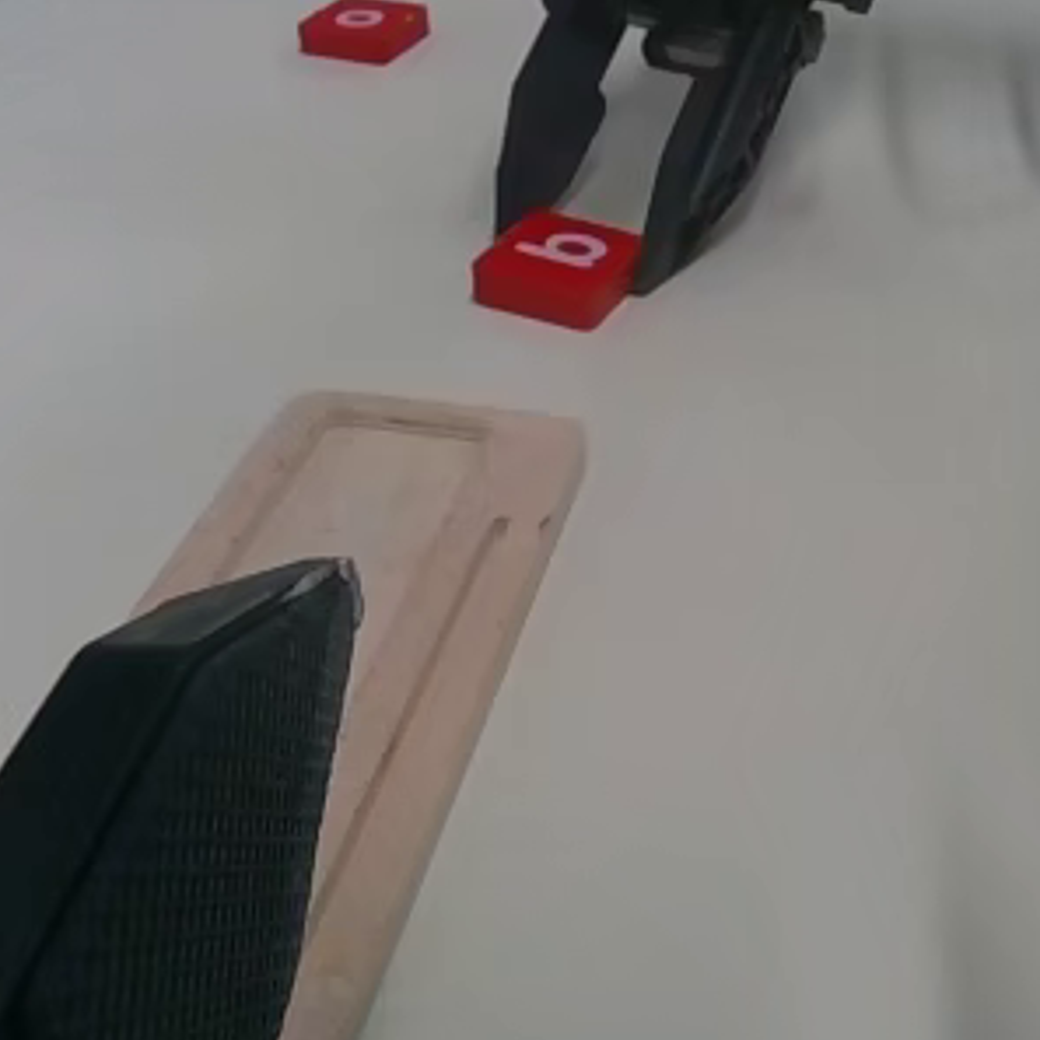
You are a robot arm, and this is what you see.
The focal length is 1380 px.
### For this photo, is the red block at x=558, y=271 or the wooden tray closer to the camera?
Out of the red block at x=558, y=271 and the wooden tray, closest to the camera is the wooden tray.

### What width must the gripper clear to close on the red block at x=558, y=271 in cm?
A gripper closing on the red block at x=558, y=271 needs an opening of about 3.2 centimeters.

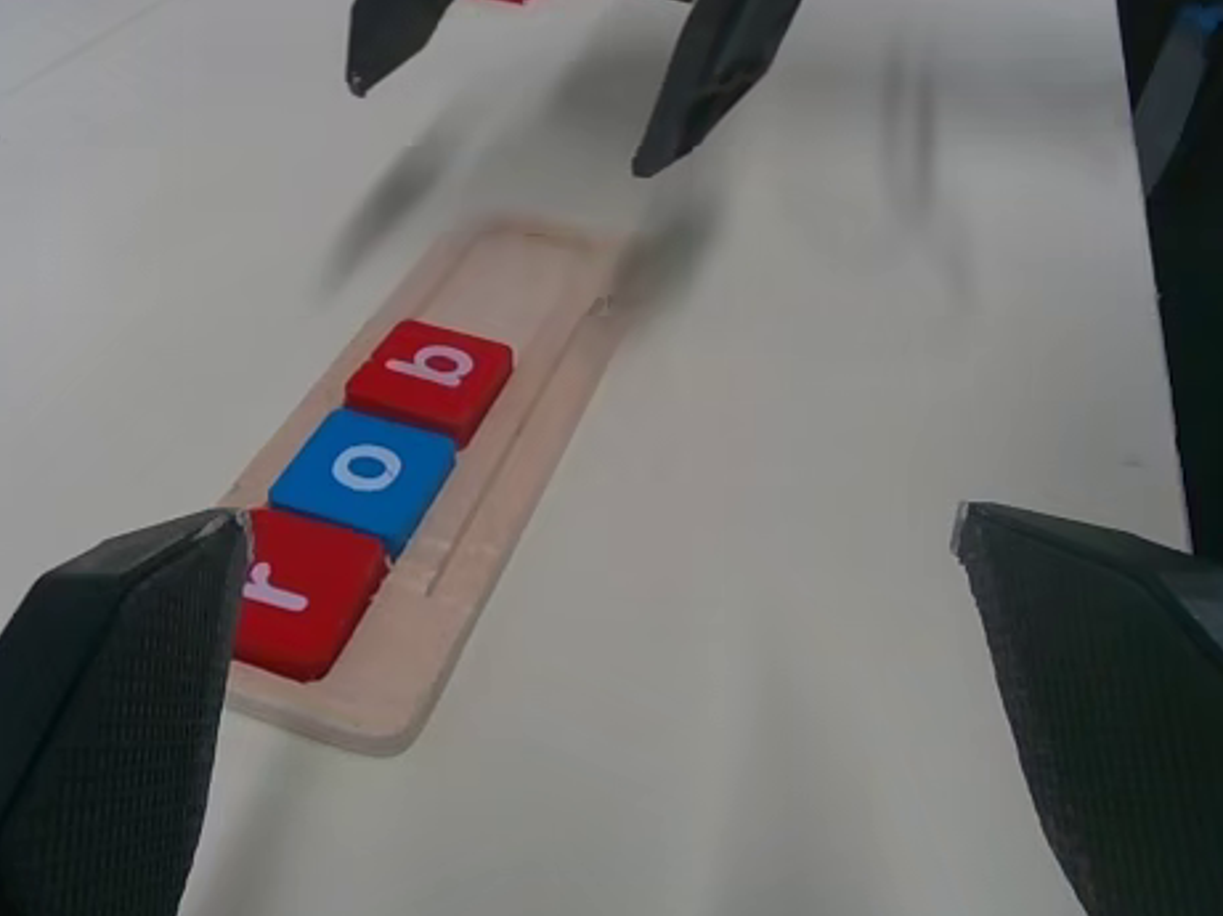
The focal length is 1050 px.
### For this photo, is the red block at x=436, y=378 or the wooden tray closer to the camera?
Out of the red block at x=436, y=378 and the wooden tray, closest to the camera is the red block.

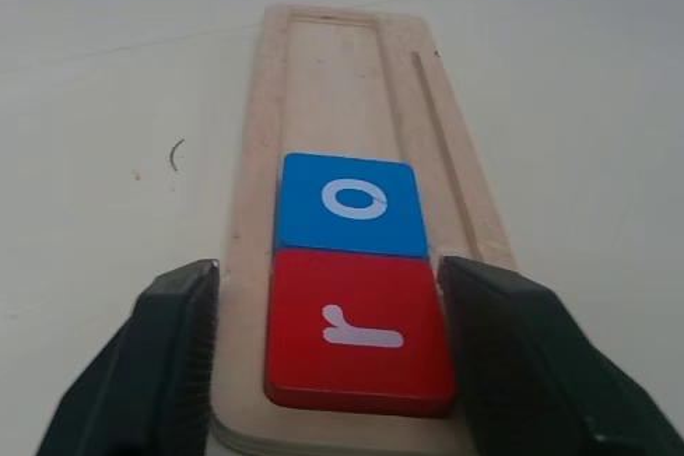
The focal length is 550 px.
### For this photo, is the red block at x=357, y=326 or the wooden tray closer to the camera?
Out of the red block at x=357, y=326 and the wooden tray, closest to the camera is the red block.

